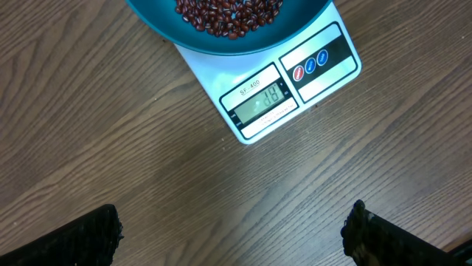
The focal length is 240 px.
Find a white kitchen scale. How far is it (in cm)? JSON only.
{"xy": [264, 85], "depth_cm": 24.8}
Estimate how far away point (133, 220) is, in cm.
29.3
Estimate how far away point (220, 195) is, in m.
0.290
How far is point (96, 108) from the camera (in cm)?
26.9
